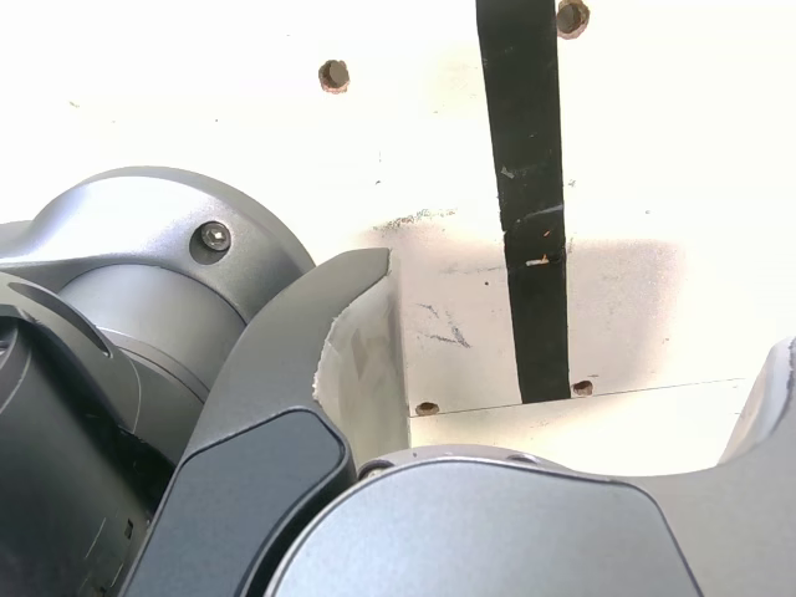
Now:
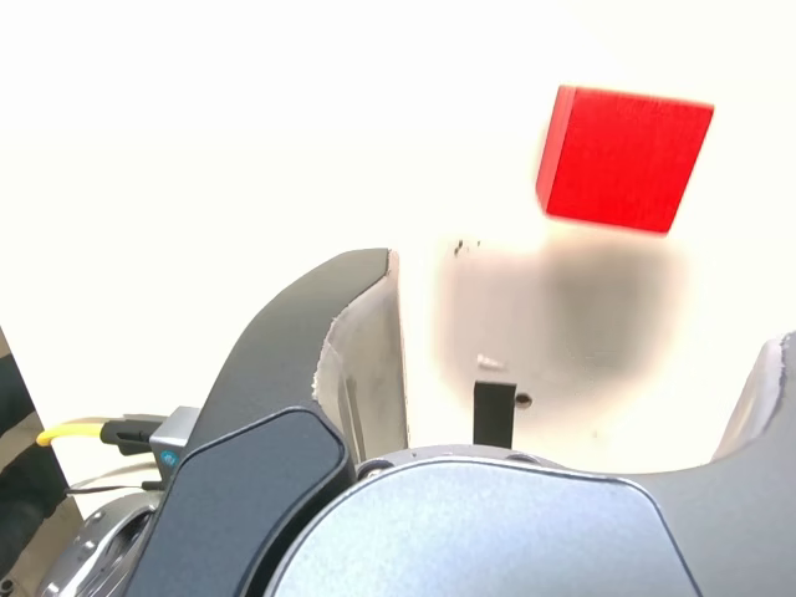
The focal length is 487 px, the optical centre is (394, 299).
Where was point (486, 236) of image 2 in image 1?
out of view
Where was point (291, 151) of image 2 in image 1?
out of view
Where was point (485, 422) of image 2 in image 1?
[506, 95]
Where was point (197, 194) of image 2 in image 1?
out of view
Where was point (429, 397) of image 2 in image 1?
[395, 68]
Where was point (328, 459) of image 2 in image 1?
on the gripper
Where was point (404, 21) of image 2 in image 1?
out of view
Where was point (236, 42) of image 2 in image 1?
out of view
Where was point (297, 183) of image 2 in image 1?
out of view
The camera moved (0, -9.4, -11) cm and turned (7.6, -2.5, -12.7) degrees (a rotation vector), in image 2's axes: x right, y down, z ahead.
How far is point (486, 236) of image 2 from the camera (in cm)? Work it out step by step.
In image 1: out of view, so can't triangulate
Depth by eye ≈ 20.8 cm
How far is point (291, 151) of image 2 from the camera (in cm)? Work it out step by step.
In image 1: out of view, so can't triangulate
Depth by eye ≈ 20.7 cm
